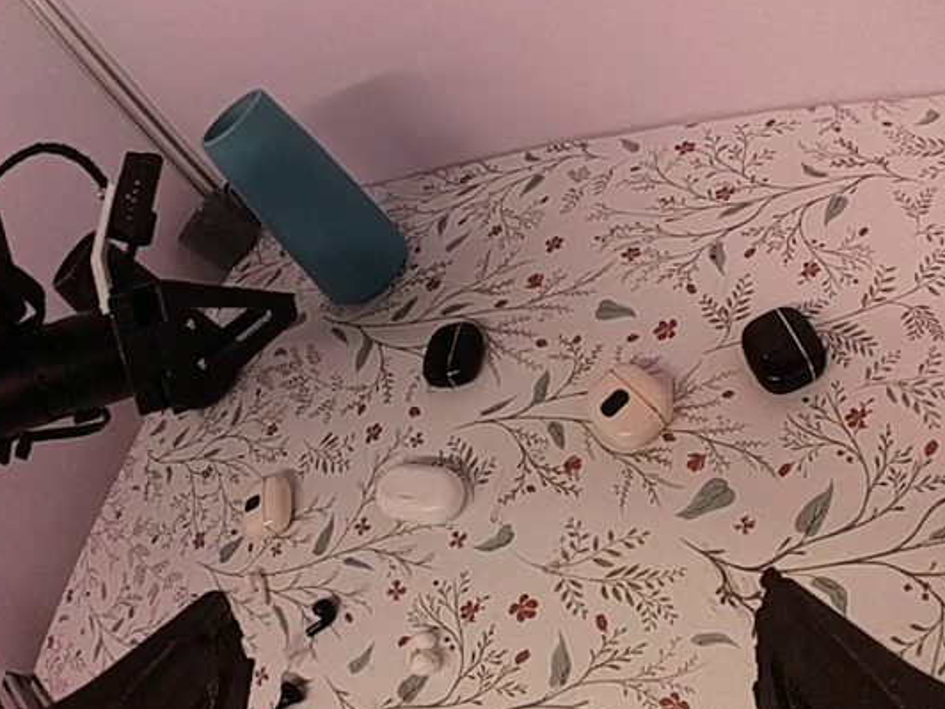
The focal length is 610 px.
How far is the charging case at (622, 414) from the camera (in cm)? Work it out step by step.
Real size ≈ 4.7 cm
Endpoints: (603, 441), (651, 377)
Size in pixels = √((651 - 603)² + (441 - 377)²) = 80 px
Depth = focal length × real size / size in pixels = 610 × 4.7 / 80 = 35.8 cm
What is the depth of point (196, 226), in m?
0.765
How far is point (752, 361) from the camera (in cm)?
33.2
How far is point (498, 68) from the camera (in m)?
0.543
